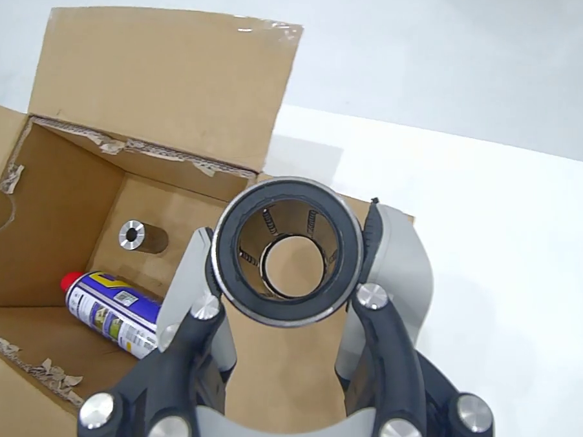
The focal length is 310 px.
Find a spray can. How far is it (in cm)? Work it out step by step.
Location: (104, 301)
Edges: (97, 331), (127, 283)
Size in the image = sqrt((127 - 97)^2 + (331 - 283)^2) = 57 px
Physical size ≈ 6.4 cm
Distance from the camera = focal length * physical size / size in the image = 310 * 6.4 / 57 = 34.8 cm
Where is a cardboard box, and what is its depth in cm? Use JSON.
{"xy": [150, 119], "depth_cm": 26.8}
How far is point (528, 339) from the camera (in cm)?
30.7
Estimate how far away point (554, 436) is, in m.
0.28
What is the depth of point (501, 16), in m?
1.04
